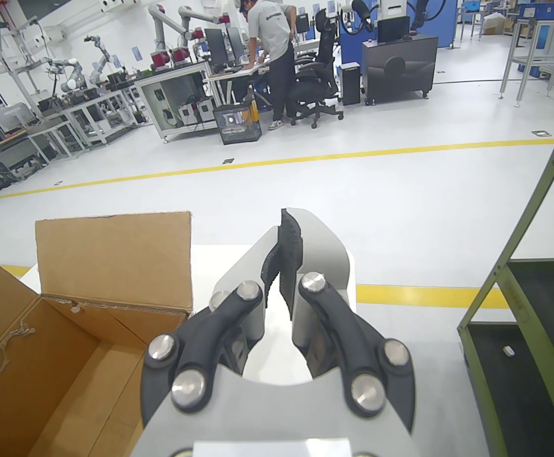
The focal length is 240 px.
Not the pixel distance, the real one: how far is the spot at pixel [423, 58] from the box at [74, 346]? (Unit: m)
3.575 metres

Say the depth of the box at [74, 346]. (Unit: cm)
41.5 centimetres

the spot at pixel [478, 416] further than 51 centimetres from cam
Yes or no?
yes

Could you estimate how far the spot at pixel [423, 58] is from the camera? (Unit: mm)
2476 millimetres

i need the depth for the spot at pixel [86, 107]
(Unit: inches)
151.0 inches

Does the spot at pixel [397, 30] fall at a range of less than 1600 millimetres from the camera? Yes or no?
no

